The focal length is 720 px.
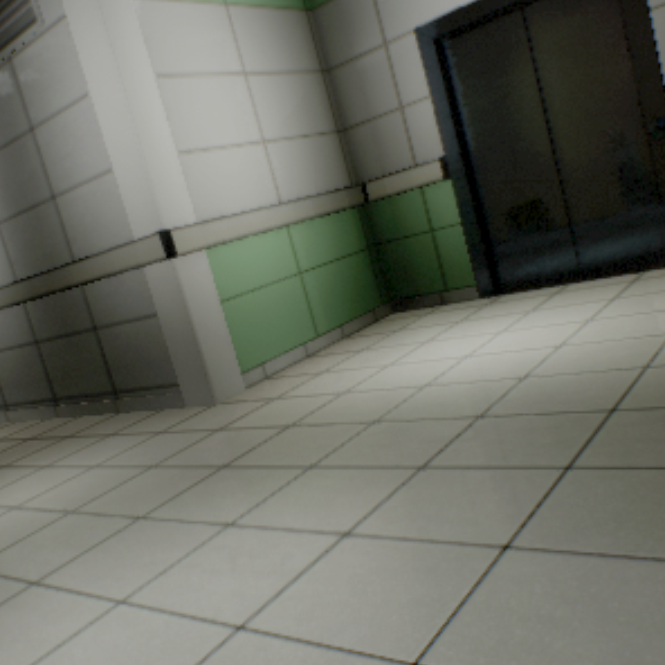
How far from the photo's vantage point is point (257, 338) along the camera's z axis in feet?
16.2

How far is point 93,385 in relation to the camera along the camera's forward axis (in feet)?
17.2

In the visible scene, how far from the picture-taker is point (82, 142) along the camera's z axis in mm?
4578

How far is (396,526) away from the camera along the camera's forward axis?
2163 mm

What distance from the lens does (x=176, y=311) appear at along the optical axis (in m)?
4.48

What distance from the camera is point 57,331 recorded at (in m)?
5.32

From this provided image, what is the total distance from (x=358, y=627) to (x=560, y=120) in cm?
453

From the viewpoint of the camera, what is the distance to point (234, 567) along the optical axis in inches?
84.3

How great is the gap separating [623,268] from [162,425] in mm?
3414

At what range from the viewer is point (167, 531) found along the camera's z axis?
2.57 m

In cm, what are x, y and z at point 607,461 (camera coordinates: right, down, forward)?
(81, 39, 228)

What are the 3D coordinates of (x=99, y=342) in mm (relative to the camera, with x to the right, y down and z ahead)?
(-1712, 78, 5058)

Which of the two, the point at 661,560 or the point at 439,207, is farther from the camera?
the point at 439,207

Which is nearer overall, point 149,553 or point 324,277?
point 149,553

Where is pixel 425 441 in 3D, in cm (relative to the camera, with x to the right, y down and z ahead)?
(34, 43, 286)

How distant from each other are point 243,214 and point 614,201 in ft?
8.47

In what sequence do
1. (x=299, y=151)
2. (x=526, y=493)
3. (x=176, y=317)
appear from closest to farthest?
(x=526, y=493) → (x=176, y=317) → (x=299, y=151)

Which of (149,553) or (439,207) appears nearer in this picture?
(149,553)

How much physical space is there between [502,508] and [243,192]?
3452mm

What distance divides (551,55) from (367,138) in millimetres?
1498

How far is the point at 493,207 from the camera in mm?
5771

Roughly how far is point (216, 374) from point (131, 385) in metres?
0.82

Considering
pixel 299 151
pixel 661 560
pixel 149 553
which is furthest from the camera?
pixel 299 151
